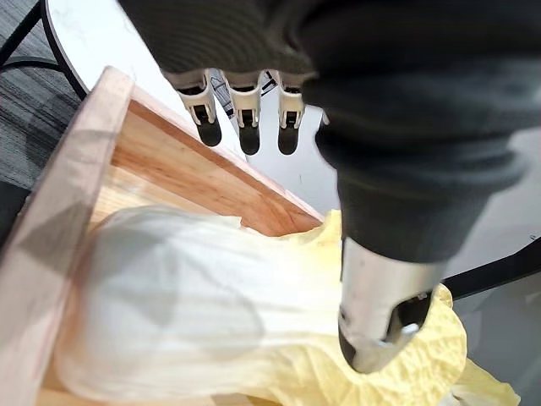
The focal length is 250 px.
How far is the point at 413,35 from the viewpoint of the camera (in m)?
0.042

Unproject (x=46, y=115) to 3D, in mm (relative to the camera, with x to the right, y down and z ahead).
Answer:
(-744, -306, 819)

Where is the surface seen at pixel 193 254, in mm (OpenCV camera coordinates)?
(-55, 28, 165)

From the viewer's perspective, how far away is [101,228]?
0.153 metres

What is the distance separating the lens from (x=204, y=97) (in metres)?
0.143

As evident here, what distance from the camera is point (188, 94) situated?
0.448 ft

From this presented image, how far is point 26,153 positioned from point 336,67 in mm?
1016

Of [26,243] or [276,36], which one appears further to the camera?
[26,243]

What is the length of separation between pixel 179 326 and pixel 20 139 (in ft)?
3.107

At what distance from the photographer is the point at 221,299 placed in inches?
6.40

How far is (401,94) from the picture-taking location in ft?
0.152

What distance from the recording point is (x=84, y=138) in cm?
14.5

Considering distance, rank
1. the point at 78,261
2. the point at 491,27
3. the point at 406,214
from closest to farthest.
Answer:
the point at 491,27 < the point at 406,214 < the point at 78,261

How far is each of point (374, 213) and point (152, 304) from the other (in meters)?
0.131

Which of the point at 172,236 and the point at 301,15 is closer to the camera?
the point at 301,15

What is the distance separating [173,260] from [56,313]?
0.202ft

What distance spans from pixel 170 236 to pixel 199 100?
0.085m

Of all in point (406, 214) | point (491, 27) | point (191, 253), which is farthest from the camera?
point (191, 253)

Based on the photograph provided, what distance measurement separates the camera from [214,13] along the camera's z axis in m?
0.061

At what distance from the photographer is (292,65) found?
0.255 feet

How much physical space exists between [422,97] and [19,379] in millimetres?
141

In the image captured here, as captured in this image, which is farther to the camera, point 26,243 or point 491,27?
point 26,243

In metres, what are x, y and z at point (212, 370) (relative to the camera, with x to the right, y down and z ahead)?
(-0.039, 0.096, 0.154)
